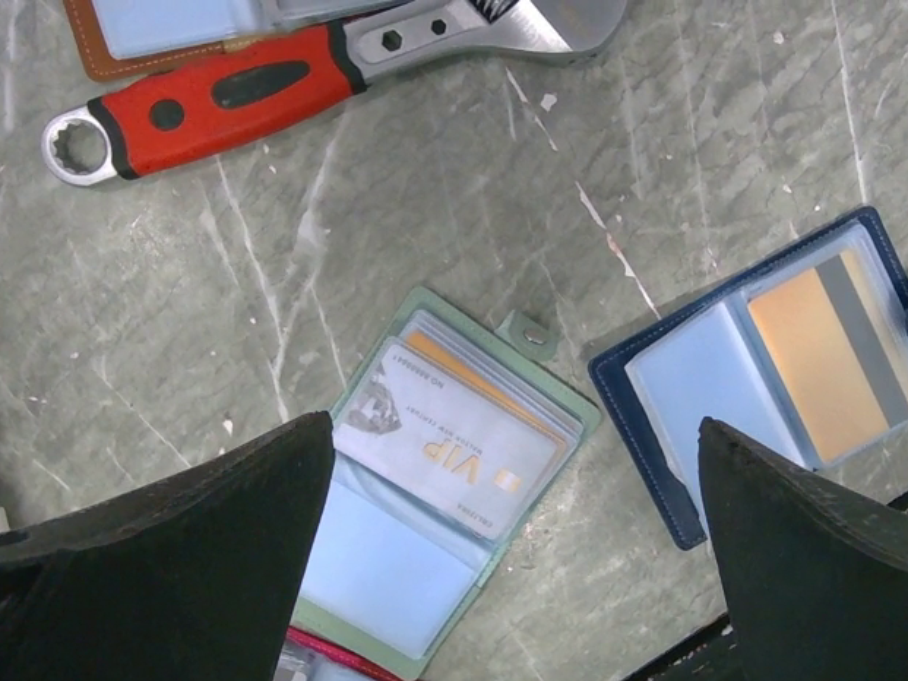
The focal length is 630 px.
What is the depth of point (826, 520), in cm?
8.6
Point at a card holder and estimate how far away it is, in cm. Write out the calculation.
Location: (797, 357)
Edges: (733, 278), (838, 460)
Apparent size = sqrt((838 - 733)^2 + (460 - 278)^2) = 210 px
Real size ≈ 9.9 cm
Depth = focal length * real size / apparent size = 630 * 9.9 / 210 = 29.7 cm
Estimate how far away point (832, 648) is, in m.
0.081
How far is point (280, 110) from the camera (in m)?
0.261
